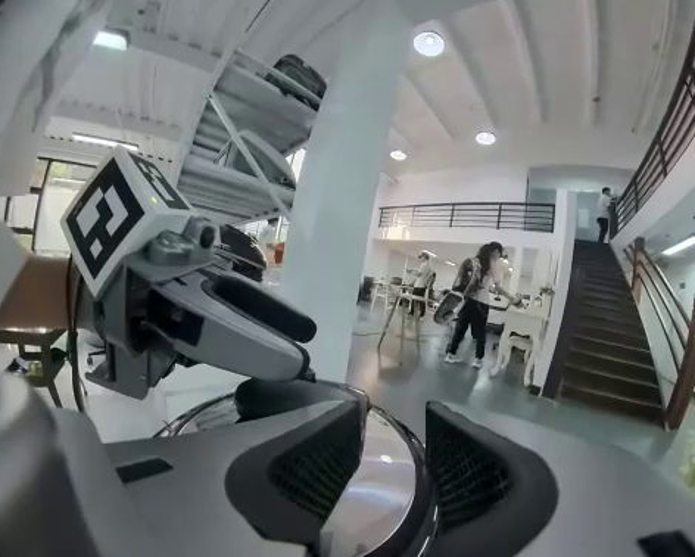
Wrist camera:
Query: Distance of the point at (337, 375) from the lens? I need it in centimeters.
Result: 91.2 centimeters
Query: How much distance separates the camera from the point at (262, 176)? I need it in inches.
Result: 33.1 inches
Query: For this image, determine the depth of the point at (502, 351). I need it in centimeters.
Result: 200.1 centimeters
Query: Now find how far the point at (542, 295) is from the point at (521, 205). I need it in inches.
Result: 185.3 inches
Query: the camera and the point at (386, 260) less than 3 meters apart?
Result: no
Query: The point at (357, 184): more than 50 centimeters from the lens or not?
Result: yes
